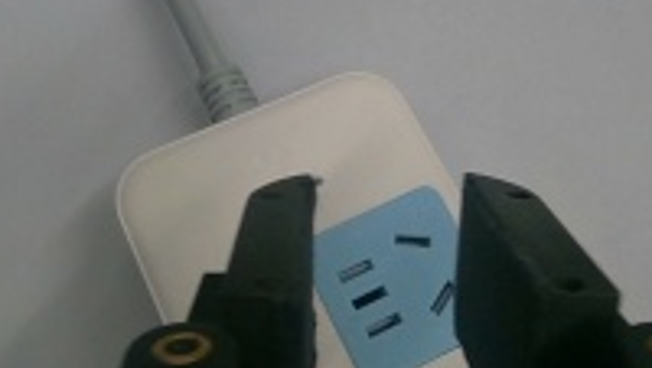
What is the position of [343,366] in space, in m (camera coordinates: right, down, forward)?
(0.004, 0.038, 0.147)

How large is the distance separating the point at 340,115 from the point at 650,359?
0.345ft

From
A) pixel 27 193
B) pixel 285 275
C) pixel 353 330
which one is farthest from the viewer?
pixel 27 193

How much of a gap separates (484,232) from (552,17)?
0.452 ft

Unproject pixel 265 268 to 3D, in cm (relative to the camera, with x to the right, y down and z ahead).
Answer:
(-0.7, 1.0, 8.2)

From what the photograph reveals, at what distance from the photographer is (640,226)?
193 millimetres

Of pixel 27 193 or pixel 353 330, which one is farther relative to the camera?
pixel 27 193

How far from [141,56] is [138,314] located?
0.07 meters

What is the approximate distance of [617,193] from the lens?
19.5 cm

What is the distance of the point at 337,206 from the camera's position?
0.16 meters

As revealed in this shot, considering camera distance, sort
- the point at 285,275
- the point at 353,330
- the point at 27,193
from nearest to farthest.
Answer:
the point at 285,275 < the point at 353,330 < the point at 27,193

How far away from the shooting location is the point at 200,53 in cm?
18.7

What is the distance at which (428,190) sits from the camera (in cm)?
16.1

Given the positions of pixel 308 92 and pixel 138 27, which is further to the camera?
pixel 138 27

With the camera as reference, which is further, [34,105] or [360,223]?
[34,105]

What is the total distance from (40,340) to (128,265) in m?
0.03

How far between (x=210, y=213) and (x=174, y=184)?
10mm

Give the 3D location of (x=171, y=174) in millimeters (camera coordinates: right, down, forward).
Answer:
(-34, -2, 157)

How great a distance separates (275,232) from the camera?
0.09m

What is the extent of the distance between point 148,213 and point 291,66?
6.7 cm

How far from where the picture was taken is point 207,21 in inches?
7.96

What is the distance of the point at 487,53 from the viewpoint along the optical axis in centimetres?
20.6

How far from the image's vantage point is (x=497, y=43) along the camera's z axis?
20.7 centimetres
